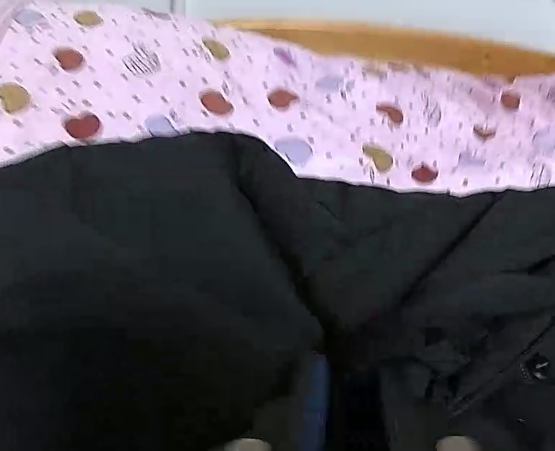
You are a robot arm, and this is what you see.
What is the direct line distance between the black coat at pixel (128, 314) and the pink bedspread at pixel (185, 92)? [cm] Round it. 15 centimetres
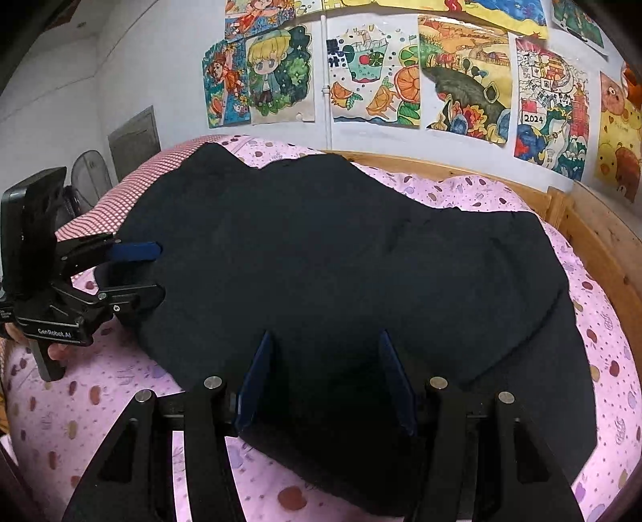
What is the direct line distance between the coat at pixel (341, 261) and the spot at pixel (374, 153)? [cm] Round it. 59 centimetres
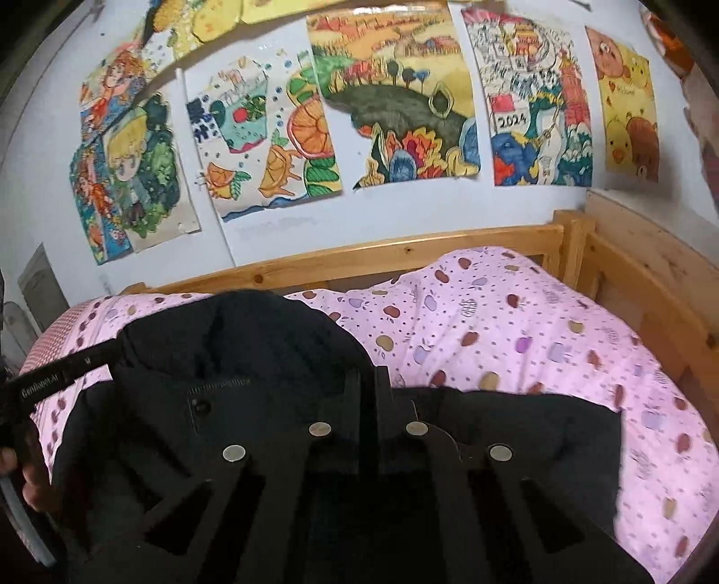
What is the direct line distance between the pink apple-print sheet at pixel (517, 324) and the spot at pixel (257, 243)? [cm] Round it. 49 centimetres
